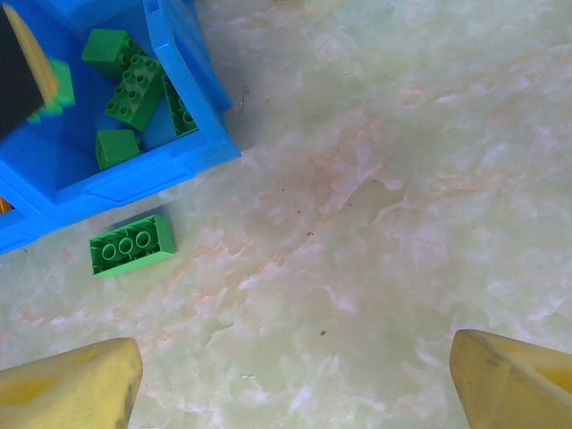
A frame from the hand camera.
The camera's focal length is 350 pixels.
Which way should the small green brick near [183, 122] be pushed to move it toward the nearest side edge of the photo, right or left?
left

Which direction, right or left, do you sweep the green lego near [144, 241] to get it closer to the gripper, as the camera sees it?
right

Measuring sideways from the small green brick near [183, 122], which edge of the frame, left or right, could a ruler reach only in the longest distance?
right

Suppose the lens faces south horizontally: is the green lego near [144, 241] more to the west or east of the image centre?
east

